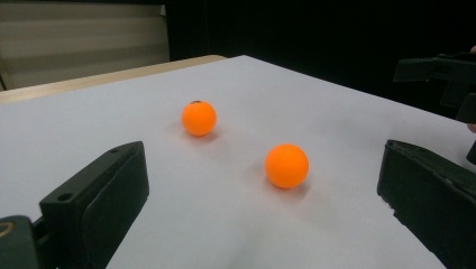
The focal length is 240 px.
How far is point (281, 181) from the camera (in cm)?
21.1
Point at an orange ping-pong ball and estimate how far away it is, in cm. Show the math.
Pixel: (286, 164)
Edges: (265, 165), (308, 165)
Size in pixels = 308 - 265 = 43 px
True size ≈ 3.7 cm
Depth = focal length · true size / size in pixels = 240 · 3.7 / 43 = 20.7 cm
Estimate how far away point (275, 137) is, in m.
0.304
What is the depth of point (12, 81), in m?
1.161
